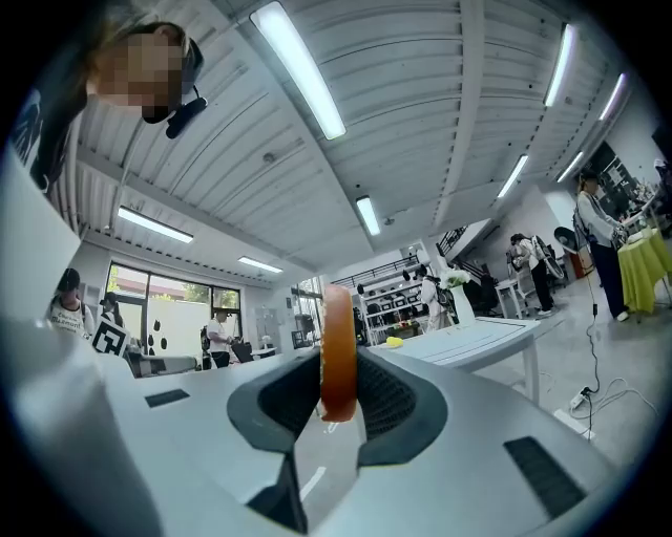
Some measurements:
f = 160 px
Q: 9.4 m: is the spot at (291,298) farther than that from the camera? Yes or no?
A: No
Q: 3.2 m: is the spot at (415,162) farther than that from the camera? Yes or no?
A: No
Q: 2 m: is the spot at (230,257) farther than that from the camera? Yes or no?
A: Yes
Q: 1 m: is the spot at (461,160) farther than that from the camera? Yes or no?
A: Yes
